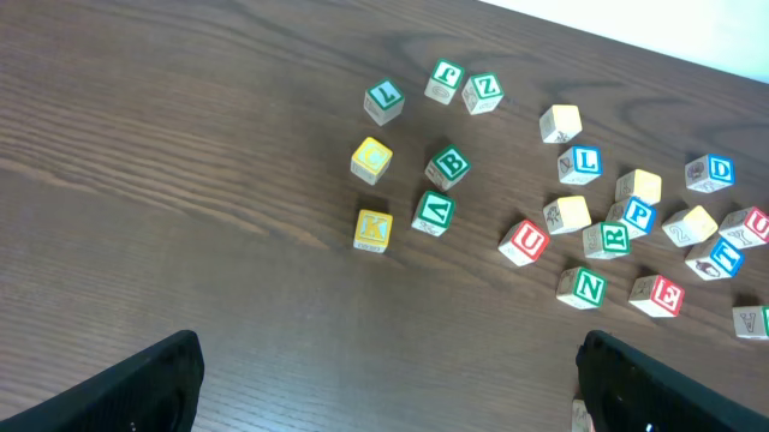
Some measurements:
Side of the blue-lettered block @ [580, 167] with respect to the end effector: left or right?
From what I can see, right.

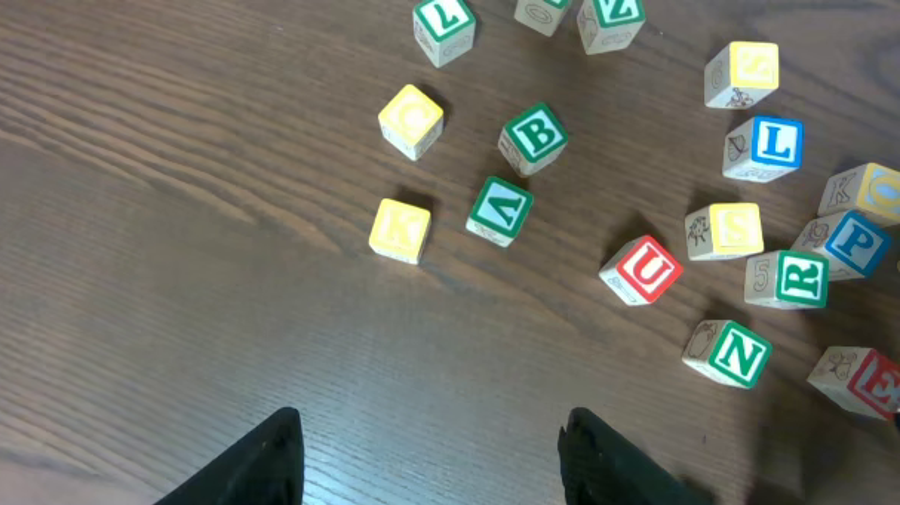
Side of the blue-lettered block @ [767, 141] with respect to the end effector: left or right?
From what I can see, right.

